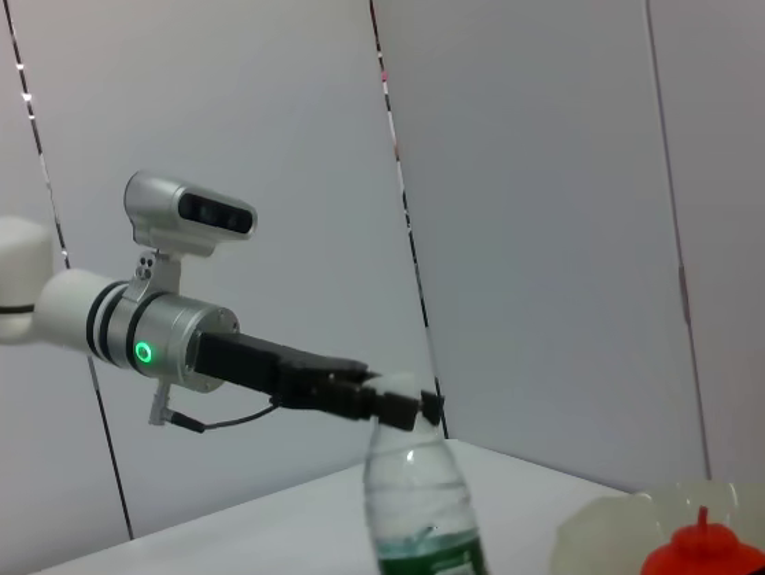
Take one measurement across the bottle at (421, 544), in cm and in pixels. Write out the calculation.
Real size ≈ 5.7 cm
Edges: (378, 555), (478, 532)
Apparent size = √((478 - 378)² + (555 - 532)²) = 103 px
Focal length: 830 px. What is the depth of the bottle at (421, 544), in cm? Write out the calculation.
Distance from the camera = focal length · real size / apparent size = 830 · 5.7 / 103 = 45.9 cm
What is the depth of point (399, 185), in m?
1.010
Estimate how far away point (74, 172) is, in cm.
87.5
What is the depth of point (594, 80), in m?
0.696
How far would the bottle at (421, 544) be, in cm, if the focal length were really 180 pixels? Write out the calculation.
Distance from the camera = focal length · real size / apparent size = 180 · 5.7 / 103 = 10.0 cm
